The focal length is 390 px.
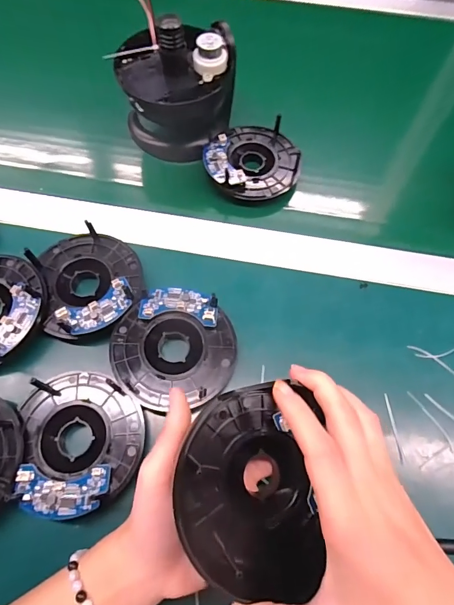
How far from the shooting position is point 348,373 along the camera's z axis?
0.333 m

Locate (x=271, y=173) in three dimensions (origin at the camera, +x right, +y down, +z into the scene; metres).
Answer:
(0.046, -0.135, 0.405)

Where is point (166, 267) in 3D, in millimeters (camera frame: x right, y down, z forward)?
(-58, -34, 370)

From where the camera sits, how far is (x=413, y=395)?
1.068ft

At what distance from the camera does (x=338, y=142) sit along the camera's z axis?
92.8 centimetres

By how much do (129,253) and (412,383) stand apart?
0.279 m

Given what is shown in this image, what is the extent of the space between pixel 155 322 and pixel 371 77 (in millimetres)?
764

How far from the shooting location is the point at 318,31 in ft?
2.549

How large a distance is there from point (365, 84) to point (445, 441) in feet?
2.540

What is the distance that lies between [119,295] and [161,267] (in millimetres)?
54

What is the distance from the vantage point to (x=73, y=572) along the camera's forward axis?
0.730 feet

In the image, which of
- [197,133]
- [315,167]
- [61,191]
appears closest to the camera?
[197,133]

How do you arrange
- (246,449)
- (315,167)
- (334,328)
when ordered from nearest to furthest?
(246,449)
(334,328)
(315,167)

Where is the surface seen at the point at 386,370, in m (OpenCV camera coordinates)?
(0.138, 0.059, 0.332)

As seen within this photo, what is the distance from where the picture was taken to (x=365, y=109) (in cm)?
85.1

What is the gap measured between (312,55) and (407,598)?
0.921 m

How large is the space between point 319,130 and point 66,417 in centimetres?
87.5

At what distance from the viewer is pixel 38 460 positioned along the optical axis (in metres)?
0.285

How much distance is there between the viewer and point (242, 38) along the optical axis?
0.808 m

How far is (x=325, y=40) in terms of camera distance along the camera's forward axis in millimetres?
784

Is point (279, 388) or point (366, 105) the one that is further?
point (366, 105)

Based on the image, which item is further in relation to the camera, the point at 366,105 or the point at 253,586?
the point at 366,105
